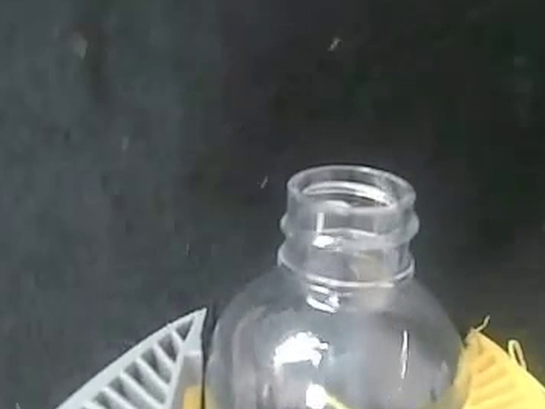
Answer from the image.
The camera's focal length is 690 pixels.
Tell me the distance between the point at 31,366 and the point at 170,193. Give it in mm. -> 53 mm
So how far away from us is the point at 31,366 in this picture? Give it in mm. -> 155 mm
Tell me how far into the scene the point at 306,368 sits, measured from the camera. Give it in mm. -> 106 mm
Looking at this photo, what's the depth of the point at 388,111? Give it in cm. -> 13.2 cm
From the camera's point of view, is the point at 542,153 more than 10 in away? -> no
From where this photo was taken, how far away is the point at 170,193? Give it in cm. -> 13.8 cm
